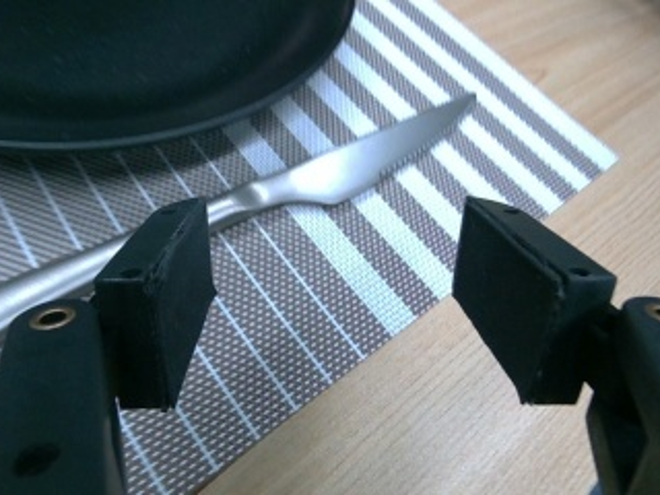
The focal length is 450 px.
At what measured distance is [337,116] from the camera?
0.633 feet

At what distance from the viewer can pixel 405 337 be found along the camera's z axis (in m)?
0.154

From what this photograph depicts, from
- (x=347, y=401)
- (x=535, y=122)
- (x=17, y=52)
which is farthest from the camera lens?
(x=535, y=122)

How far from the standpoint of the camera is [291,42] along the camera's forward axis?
0.188 m

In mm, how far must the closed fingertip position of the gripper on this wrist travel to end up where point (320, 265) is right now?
52

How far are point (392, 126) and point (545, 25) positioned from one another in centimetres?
15.2

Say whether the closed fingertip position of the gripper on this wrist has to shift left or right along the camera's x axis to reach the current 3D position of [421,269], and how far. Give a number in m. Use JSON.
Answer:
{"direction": "right", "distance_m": 0.034}

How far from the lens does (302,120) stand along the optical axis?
187 mm

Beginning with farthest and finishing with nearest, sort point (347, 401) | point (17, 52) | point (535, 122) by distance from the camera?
point (535, 122) → point (17, 52) → point (347, 401)

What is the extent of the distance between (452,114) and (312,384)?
0.139 m

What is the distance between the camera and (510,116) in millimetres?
222

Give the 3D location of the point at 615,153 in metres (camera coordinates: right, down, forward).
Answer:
(0.142, -0.047, 0.228)

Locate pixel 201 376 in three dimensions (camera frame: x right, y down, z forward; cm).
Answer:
(-3.9, 3.9, 13.2)

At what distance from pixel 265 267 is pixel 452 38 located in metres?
0.173

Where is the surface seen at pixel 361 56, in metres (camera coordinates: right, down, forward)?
(0.015, -0.092, 0.216)

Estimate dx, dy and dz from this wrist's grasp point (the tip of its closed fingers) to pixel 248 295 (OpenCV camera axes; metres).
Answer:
(-0.027, 0.021, 0.039)

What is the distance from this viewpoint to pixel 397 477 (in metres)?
0.134

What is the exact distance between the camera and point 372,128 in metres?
0.195

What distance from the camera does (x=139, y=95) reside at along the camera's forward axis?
16.2 cm

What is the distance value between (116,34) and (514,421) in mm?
209

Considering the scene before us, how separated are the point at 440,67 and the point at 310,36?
7.6 centimetres

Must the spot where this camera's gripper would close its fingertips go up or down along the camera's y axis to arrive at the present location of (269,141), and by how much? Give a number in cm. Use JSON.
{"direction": "up", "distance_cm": 3.8}

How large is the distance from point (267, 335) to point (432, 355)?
5.7 cm

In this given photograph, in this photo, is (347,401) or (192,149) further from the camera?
(192,149)

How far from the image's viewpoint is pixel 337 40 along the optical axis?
0.575 ft

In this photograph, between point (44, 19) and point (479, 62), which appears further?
point (479, 62)
